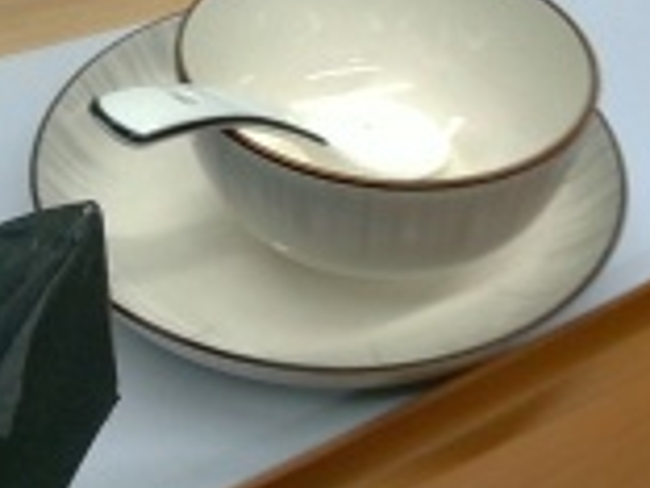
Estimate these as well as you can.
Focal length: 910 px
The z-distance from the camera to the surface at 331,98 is 0.287 metres.
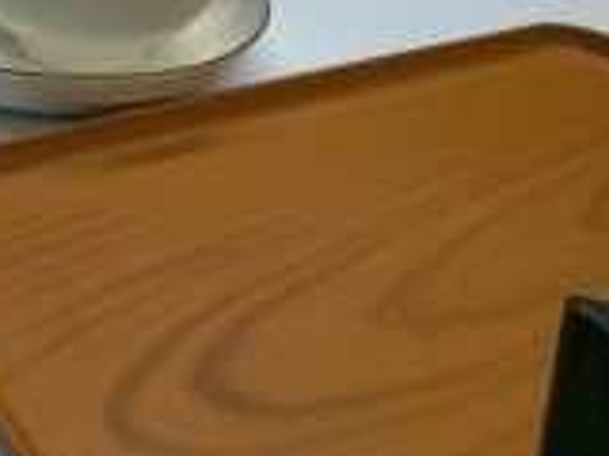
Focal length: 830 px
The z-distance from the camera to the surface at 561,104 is 0.407 metres.
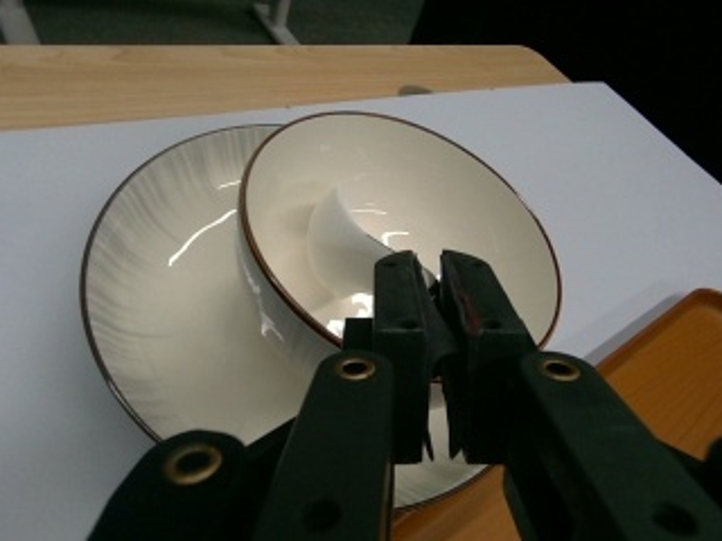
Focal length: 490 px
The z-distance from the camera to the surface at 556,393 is 0.065 metres.
